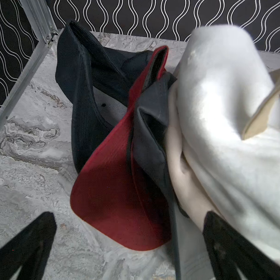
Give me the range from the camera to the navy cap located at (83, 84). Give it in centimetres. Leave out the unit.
17.3

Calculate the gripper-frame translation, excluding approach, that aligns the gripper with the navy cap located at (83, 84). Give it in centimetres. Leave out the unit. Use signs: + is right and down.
[-5.1, -5.4]

